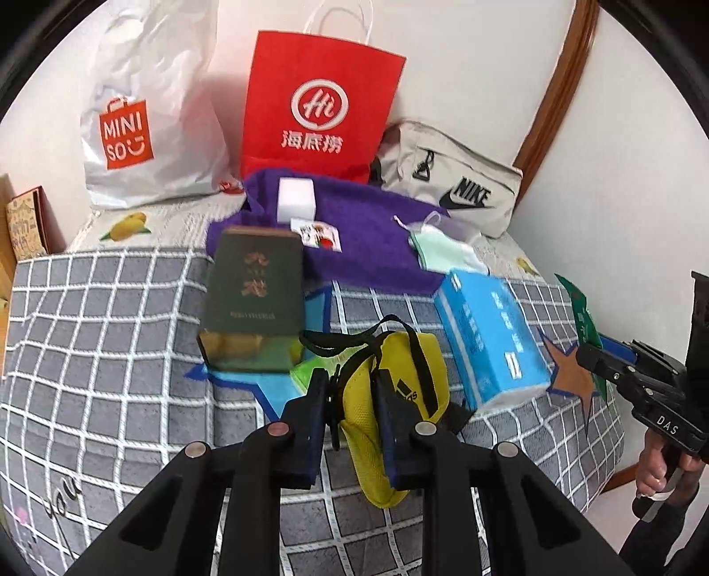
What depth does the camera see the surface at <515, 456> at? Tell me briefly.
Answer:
Roughly 56 mm.
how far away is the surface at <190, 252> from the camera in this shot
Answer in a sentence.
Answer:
The depth is 257 mm.
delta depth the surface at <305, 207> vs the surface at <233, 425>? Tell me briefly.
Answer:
Roughly 157 mm.
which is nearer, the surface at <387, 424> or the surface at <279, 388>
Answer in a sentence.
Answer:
The surface at <387, 424> is closest.
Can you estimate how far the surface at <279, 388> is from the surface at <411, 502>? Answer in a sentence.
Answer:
That's roughly 145 mm.
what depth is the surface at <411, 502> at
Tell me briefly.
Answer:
Roughly 173 mm.
